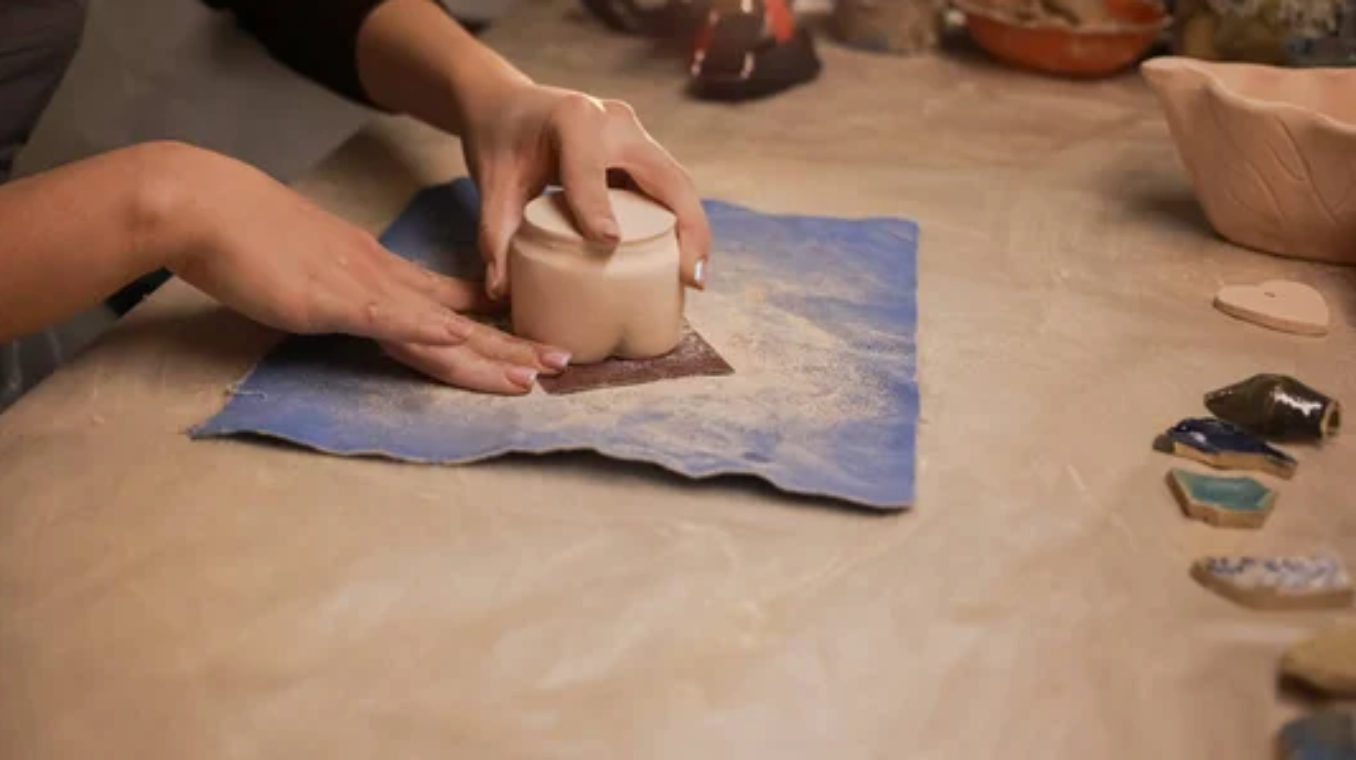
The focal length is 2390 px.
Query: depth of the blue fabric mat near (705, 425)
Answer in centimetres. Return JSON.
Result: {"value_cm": 110.2}
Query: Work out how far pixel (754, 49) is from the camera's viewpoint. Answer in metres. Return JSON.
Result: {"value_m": 1.634}
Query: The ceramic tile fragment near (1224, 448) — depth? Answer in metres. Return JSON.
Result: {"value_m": 1.094}
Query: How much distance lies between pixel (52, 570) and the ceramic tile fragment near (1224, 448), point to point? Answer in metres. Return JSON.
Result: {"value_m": 0.525}
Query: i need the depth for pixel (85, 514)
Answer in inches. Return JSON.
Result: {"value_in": 40.9}
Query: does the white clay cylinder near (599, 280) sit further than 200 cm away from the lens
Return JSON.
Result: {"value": false}
